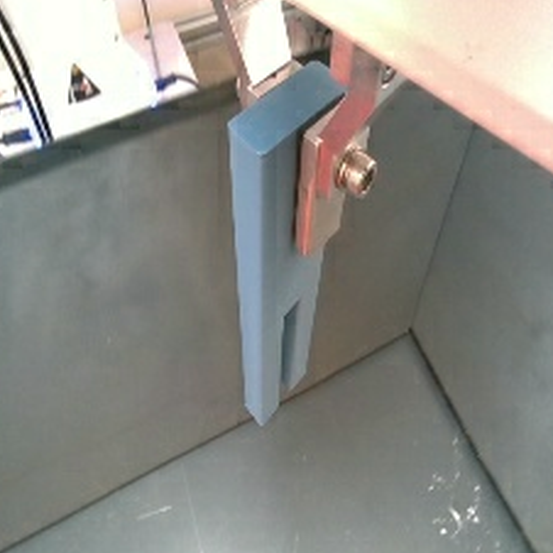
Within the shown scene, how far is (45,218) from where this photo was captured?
0.943 ft

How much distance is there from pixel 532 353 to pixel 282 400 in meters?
0.221

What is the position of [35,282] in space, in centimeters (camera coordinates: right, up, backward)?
(-18.6, -0.4, -29.1)

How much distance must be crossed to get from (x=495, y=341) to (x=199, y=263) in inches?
10.57

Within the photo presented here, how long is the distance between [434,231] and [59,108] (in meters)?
0.408

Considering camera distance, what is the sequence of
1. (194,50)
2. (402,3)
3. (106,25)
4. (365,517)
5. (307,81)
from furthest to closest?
1. (194,50)
2. (106,25)
3. (365,517)
4. (307,81)
5. (402,3)

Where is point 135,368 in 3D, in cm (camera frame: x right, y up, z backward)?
(-12.0, -5.9, -32.2)

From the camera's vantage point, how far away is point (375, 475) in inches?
13.52

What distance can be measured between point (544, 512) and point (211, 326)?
11.65 inches

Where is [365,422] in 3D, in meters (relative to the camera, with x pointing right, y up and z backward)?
(0.085, -0.105, -0.366)

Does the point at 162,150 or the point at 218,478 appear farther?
the point at 218,478

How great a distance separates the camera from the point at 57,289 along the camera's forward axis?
0.296 metres

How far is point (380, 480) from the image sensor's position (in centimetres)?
34.1

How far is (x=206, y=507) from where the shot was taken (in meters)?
0.331

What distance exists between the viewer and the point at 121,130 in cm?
30.3

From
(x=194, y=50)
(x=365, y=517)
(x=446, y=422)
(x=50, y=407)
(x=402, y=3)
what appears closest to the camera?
(x=402, y=3)

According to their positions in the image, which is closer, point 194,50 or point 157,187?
point 157,187

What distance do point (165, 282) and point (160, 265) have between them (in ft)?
0.038

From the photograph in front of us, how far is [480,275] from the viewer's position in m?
0.360

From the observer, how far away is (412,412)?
0.370 metres

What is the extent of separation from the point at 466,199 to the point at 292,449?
24.7 centimetres

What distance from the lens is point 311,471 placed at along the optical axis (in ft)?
1.135

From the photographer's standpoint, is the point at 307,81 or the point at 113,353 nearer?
the point at 307,81
